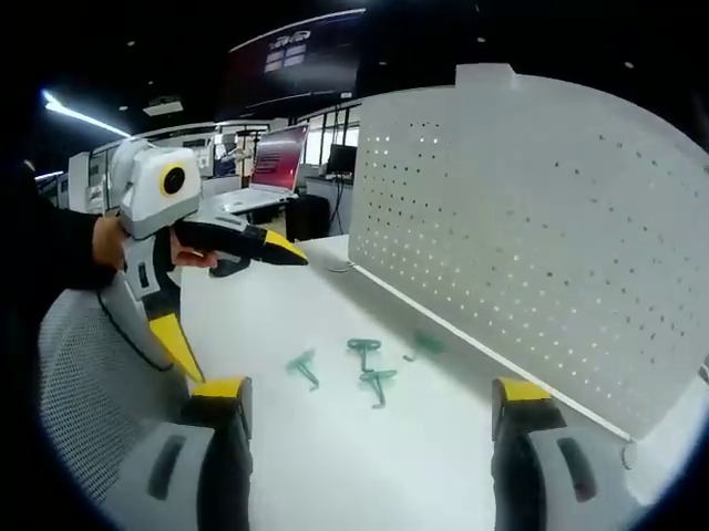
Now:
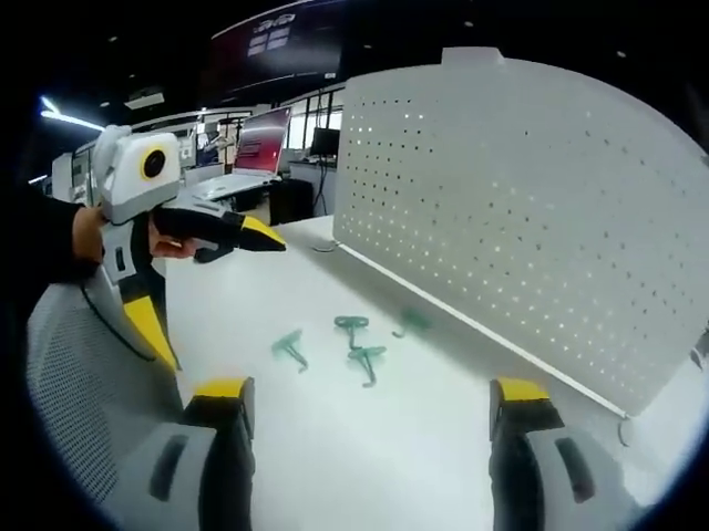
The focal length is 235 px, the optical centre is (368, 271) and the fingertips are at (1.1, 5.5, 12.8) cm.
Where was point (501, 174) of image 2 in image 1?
[513, 199]
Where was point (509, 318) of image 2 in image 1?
[519, 344]
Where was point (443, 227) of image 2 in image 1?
[457, 252]
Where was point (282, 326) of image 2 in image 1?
[296, 345]
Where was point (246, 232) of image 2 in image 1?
[268, 247]
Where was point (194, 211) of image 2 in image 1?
[216, 225]
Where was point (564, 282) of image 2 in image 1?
[573, 309]
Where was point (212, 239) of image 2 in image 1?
[234, 252]
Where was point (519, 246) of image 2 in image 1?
[530, 273]
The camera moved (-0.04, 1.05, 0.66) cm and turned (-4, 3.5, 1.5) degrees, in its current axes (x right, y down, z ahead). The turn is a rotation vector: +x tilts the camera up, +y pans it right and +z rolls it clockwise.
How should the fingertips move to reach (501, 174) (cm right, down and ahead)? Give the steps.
Match in image 1: (513, 199)
Lens distortion: too large to triangulate
Estimated depth ~ 23.5 cm
Right of the camera ~ 16.1 cm
Down from the camera ~ -11.8 cm
From the fingertips = (right, down, depth) - fingertips = (16.1, -11.8, 23.5) - (1.1, 5.5, 12.8) = (15.0, -17.3, 10.7) cm
Between the fingers? no
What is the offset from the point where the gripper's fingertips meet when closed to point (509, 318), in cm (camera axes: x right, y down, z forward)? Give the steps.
Match in image 1: (519, 344)
Lens distortion: too large to triangulate
Estimated depth ~ 27.8 cm
Right of the camera ~ 19.3 cm
Down from the camera ~ 6.4 cm
From the fingertips = (right, down, depth) - fingertips = (19.3, 6.4, 27.8) - (1.1, 5.5, 12.8) = (18.2, 0.9, 15.0) cm
Between the fingers? no
